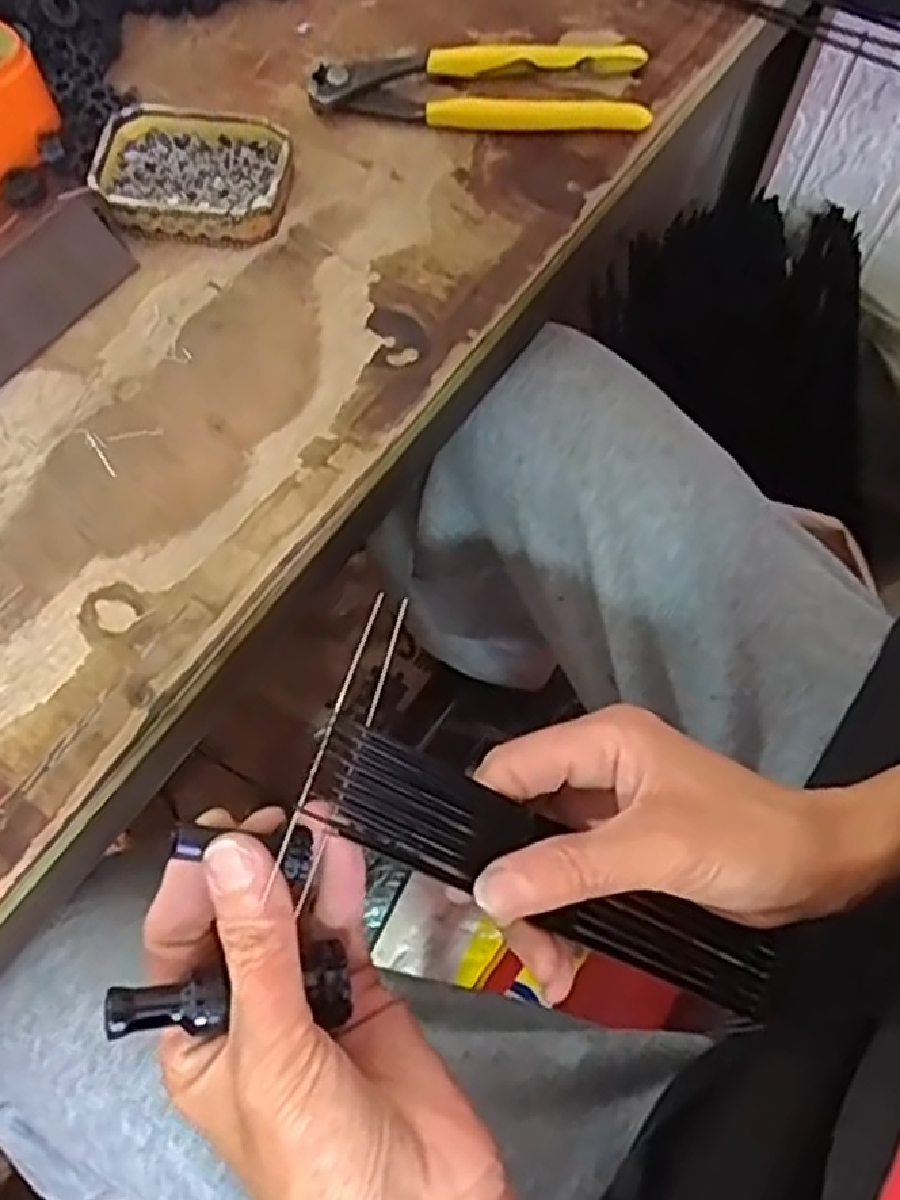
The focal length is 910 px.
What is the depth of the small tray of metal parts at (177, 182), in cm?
42.9
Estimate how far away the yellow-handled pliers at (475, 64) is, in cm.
45.5
